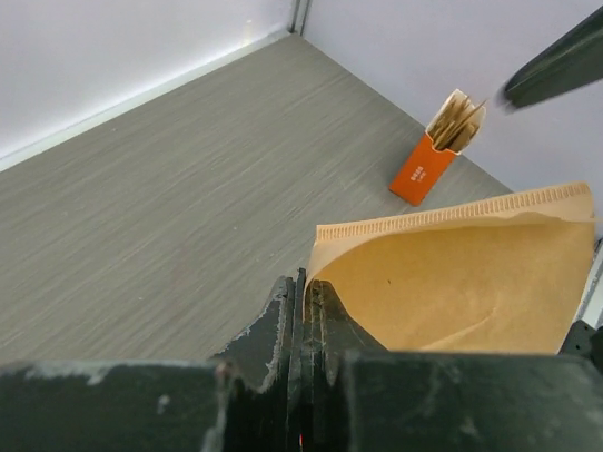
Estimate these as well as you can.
| depth diff the spot at pixel (77, 100) - the filter seen at (470, 267) | 19.2 inches |
| depth diff the spot at pixel (285, 99) - the spot at pixel (516, 11) | 5.1 inches |
| depth diff the spot at pixel (409, 22) - the spot at pixel (322, 337) | 26.7 inches |
| depth diff the spot at pixel (357, 68) - the spot at pixel (468, 26) | 6.4 inches |
| the filter seen at (470, 267) ↔ the spot at pixel (322, 337) distance | 3.4 inches |
